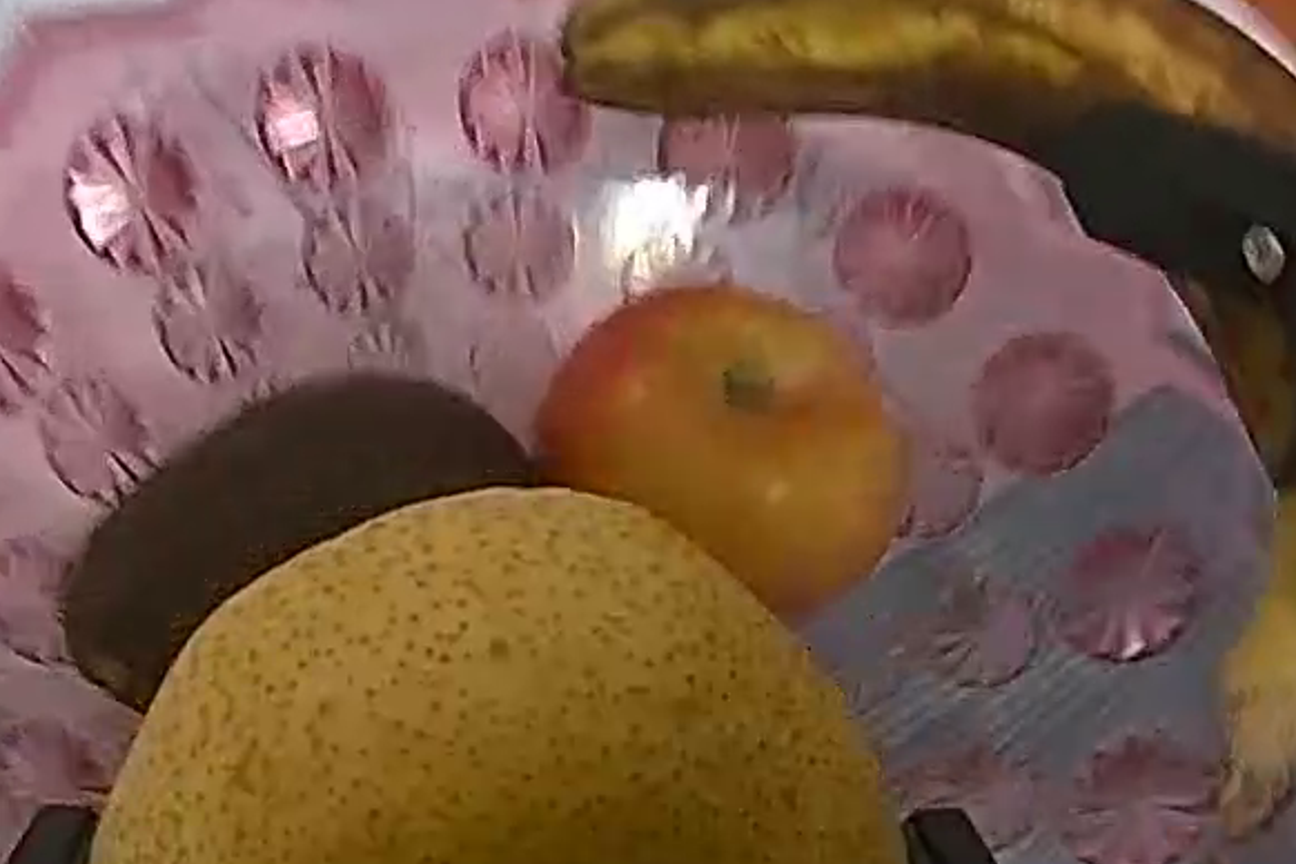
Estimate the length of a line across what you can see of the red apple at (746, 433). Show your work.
Physical size ≈ 6.5 cm
Endpoints: (582, 337), (901, 524)
Size in pixels = √((901 − 582)² + (524 − 337)²) = 370 px
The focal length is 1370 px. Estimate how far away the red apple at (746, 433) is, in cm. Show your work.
Distance = focal length × physical size / size in pixels = 1370 × 6.5 / 370 = 24.1 cm
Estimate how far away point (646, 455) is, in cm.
22.5
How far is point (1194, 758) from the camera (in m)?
0.213
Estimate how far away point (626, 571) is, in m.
0.101
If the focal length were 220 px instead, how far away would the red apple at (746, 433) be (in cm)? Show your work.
Distance = focal length × physical size / size in pixels = 220 × 6.5 / 370 = 3.9 cm
